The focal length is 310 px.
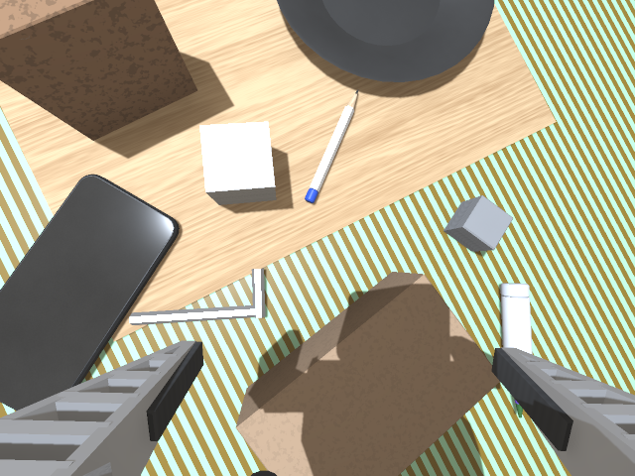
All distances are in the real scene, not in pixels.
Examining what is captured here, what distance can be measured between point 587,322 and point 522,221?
9.8 centimetres

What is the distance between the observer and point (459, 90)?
0.837 feet

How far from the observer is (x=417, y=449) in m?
0.174

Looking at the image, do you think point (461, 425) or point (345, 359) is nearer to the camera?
point (345, 359)

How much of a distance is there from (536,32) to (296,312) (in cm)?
31.3

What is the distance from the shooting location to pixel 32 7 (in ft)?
0.433

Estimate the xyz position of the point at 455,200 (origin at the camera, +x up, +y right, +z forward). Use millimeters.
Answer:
(30, 110, 248)

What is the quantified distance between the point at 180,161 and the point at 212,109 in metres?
0.045

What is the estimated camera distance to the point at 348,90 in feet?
0.800

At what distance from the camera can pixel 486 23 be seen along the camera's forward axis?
0.242 meters

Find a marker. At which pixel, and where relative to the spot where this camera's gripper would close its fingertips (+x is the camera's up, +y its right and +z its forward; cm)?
[516, 319], offset (-2.1, 13.6, 12.6)

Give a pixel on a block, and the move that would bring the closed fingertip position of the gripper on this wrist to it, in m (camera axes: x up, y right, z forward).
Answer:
[237,163], offset (0.084, -0.058, 0.086)

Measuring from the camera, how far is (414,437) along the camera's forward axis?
17.5cm

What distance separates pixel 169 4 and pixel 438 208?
256 mm

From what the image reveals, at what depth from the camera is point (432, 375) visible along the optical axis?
0.587ft

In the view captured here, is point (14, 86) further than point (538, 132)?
No

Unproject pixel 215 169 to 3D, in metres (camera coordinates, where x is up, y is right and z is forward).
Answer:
(0.041, -0.061, 0.186)

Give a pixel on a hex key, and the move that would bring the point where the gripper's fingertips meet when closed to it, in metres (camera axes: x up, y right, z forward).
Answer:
(210,311), offset (-0.011, -0.082, 0.110)

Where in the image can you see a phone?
[76, 288]

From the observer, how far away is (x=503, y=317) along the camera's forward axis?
0.237 metres

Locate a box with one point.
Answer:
(367, 387)

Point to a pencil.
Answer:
[330, 151]

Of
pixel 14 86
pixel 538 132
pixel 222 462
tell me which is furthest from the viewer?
pixel 538 132
